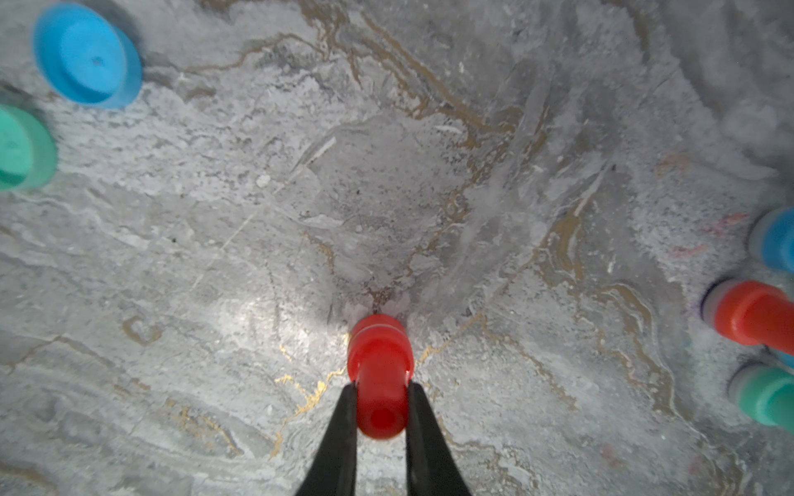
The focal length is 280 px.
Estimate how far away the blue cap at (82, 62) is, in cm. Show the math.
Physical size ~ 2.7 cm
Edge pixels: (60, 94), (111, 24)
Apparent size = sqrt((111 - 60)**2 + (94 - 24)**2) = 87 px
Distance = focal length * physical size / apparent size = 280 * 2.7 / 87 = 8.7 cm
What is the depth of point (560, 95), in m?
0.106
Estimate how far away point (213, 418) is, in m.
0.125
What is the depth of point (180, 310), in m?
0.113
